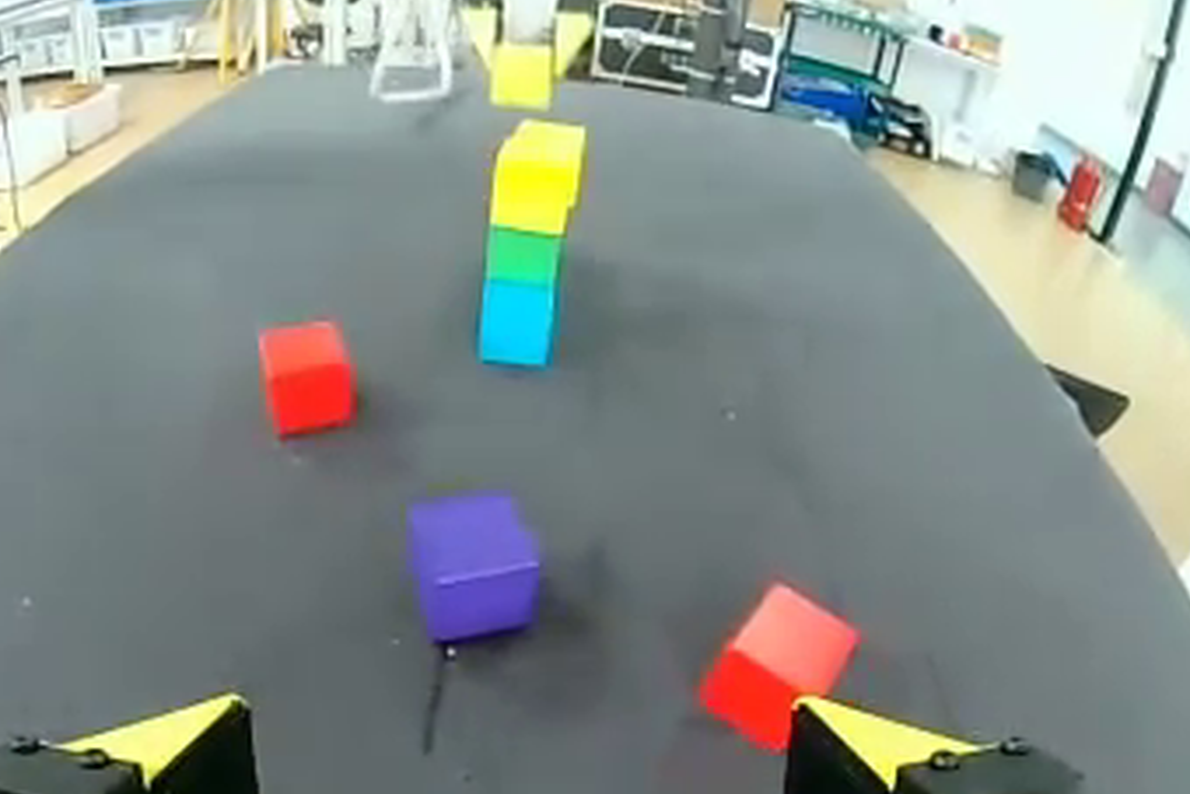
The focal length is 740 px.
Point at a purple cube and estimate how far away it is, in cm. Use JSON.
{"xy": [477, 561], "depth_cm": 19.7}
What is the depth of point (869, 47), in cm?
353.5
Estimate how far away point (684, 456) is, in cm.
28.5
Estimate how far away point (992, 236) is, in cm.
290.9
